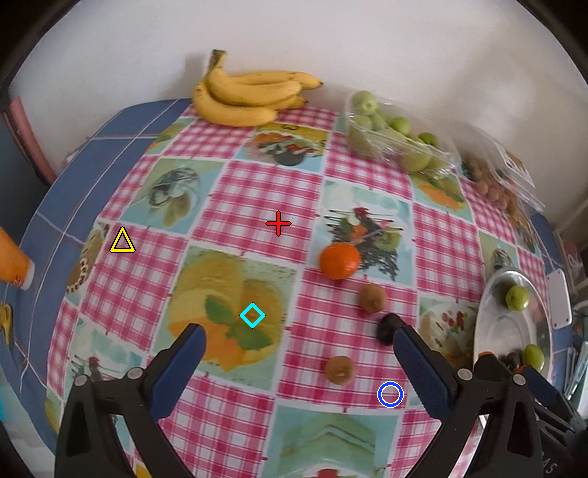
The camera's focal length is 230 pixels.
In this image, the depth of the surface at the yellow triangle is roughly 21.0cm.
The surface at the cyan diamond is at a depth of 19.3cm.
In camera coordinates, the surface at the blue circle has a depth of 16.9cm.
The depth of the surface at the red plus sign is 23.6cm.
